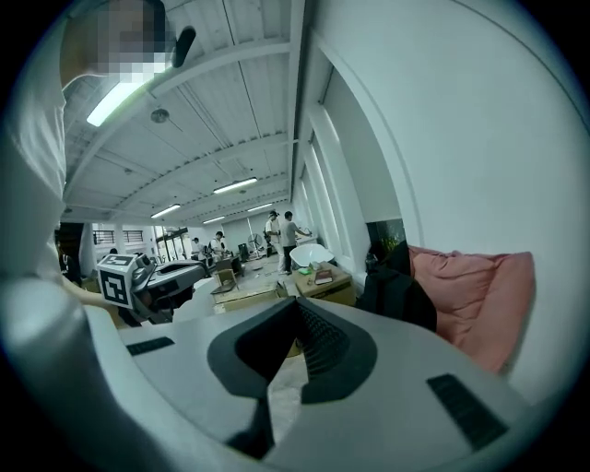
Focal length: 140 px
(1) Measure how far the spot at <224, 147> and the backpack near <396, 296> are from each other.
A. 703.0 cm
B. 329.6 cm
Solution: B
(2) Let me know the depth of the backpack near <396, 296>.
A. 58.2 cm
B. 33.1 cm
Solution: B
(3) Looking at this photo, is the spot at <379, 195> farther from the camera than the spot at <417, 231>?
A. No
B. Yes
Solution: B
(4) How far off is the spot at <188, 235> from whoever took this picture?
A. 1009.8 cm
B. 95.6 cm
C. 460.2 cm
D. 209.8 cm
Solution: C
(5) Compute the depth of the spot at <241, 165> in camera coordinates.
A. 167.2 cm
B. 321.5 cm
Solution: B
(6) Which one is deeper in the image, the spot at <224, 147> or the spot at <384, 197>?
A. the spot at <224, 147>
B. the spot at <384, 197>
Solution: A
